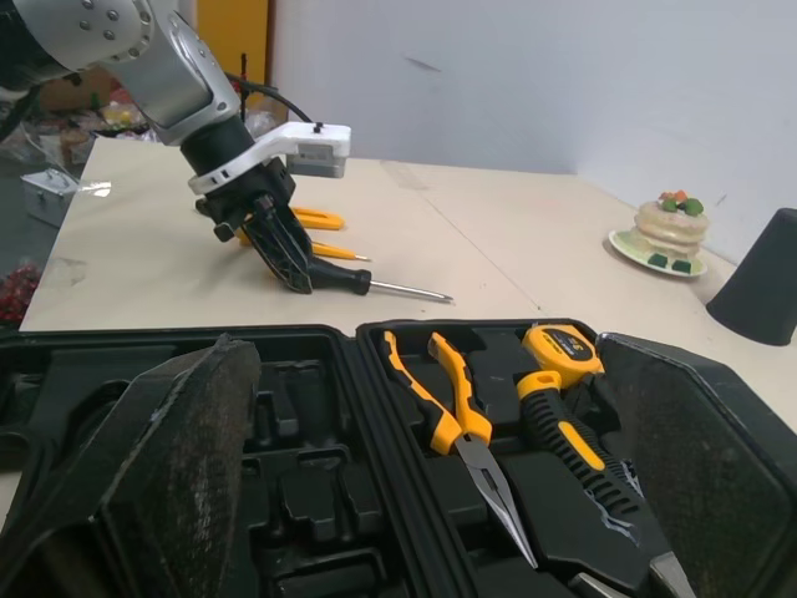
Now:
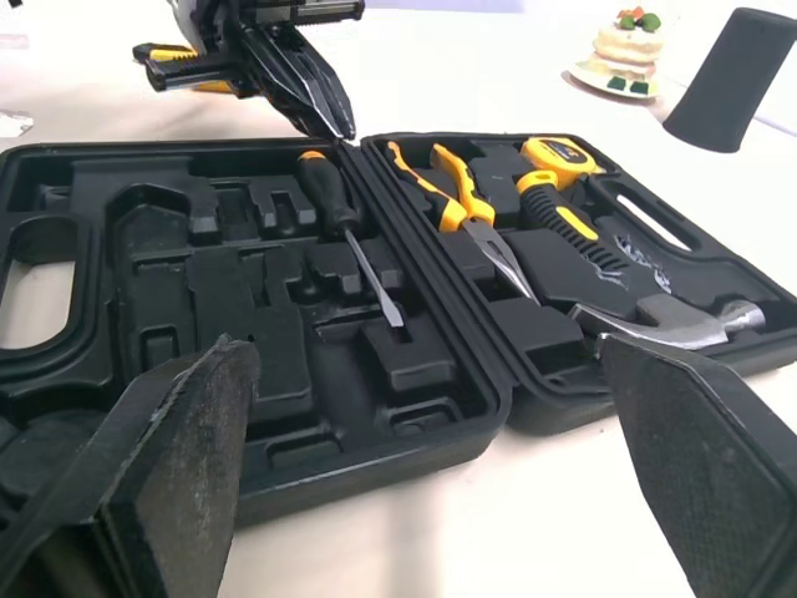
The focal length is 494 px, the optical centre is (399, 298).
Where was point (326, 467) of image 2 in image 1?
out of view
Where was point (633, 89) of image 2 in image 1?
[675, 267]
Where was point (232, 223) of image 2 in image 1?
hidden
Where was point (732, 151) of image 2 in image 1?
[782, 344]
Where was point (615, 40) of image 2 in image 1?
[657, 220]
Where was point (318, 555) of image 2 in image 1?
out of view
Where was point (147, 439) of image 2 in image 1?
on the gripper
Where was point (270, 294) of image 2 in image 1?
hidden
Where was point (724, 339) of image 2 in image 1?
out of view
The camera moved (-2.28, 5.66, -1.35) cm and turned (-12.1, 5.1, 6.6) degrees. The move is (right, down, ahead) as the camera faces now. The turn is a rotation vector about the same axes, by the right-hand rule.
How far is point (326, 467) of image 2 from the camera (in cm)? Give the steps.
In image 1: out of view, so can't triangulate
Depth ≈ 16.0 cm
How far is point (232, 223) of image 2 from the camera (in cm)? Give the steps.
In image 1: hidden, so can't triangulate
Depth ≈ 26.3 cm
